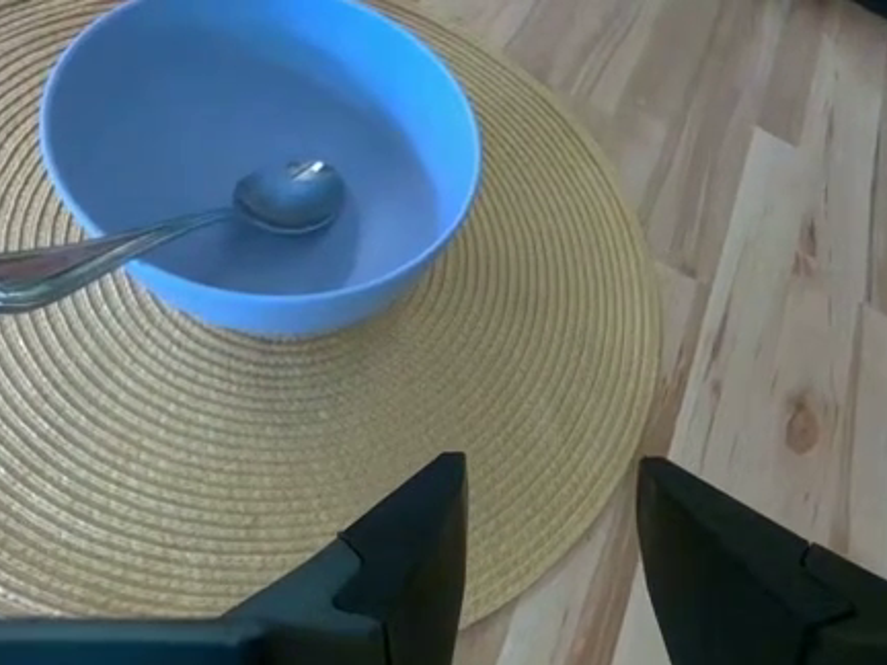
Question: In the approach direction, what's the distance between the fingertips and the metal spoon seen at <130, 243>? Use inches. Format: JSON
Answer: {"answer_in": 4.1}

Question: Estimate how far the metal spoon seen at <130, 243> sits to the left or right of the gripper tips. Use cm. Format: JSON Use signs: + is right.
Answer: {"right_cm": -12.3}

